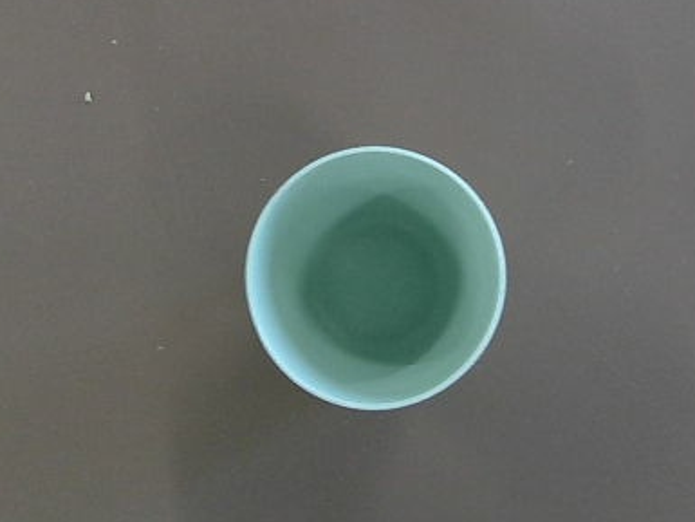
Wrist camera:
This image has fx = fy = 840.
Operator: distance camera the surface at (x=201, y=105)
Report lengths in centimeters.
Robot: Approx. 33.5 cm
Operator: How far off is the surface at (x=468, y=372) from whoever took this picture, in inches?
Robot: Approx. 12.7 in
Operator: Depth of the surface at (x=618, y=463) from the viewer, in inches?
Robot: Approx. 12.5 in
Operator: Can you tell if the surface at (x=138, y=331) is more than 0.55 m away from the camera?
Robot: Nope
